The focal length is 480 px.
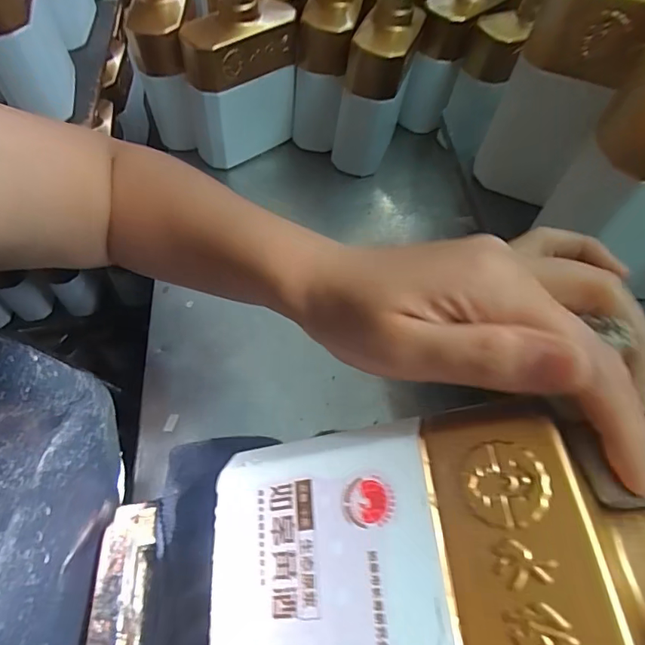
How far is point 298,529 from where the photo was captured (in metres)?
0.19

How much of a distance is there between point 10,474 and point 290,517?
0.12 m

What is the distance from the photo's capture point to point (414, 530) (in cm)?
16.9

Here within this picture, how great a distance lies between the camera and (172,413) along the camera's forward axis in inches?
14.64

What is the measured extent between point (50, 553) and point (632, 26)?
369mm

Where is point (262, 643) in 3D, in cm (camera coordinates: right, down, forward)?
(-2.2, 11.2, 17.4)

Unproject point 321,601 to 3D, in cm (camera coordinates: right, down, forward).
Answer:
(-0.1, 9.6, 17.2)

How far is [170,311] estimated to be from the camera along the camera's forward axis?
0.41 meters

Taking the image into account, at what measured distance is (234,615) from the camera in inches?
7.18

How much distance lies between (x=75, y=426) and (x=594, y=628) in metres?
0.21

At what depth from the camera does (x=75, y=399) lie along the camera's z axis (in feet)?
0.71

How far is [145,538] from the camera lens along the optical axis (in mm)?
247

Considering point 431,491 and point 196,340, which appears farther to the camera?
point 196,340

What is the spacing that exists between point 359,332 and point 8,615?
0.18 m

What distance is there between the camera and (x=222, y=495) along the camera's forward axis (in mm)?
206

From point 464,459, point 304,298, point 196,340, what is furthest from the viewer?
point 196,340

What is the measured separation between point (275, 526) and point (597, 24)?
0.28 metres

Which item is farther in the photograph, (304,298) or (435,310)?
(304,298)

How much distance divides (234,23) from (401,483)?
0.39m

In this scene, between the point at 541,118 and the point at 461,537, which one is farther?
the point at 541,118

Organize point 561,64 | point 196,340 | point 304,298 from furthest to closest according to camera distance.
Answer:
point 196,340
point 561,64
point 304,298

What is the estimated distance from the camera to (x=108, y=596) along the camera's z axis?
0.23 metres

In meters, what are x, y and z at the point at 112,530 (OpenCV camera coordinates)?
(-0.108, 0.106, 0.247)
